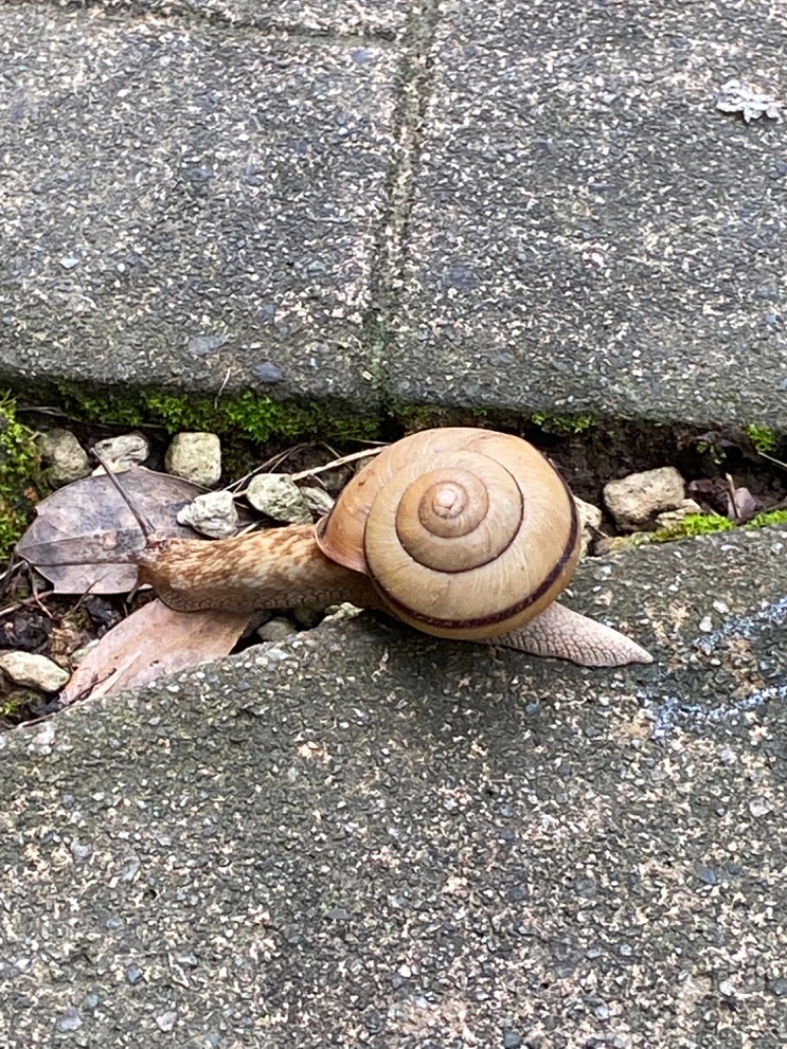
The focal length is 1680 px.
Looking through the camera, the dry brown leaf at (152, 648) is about 26.7 cm away.
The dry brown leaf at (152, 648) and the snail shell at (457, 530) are 5.7 cm apart.
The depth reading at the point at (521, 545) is 24.3 cm.
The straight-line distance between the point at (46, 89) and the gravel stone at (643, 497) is 12.6 cm.
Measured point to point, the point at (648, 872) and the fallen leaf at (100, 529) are 10.3 cm apart.
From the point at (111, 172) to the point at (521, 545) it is 10.3 cm.
